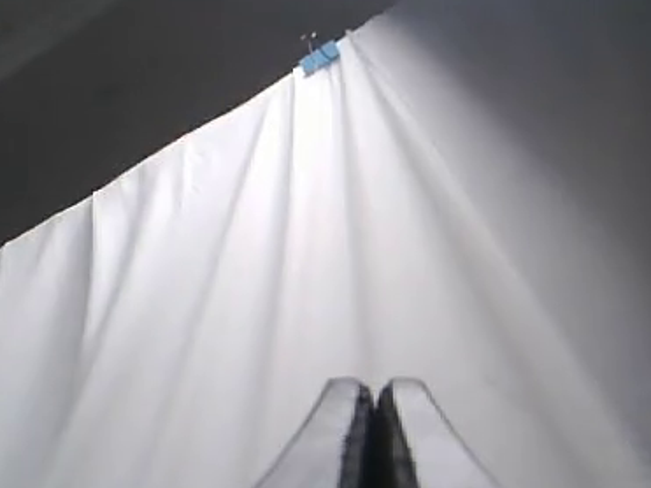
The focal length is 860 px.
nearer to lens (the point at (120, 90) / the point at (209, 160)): The point at (209, 160).
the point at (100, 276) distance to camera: 103.4 centimeters.
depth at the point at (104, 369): 100.2 centimeters.
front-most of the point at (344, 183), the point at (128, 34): The point at (344, 183).
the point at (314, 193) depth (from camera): 101.9 centimeters.
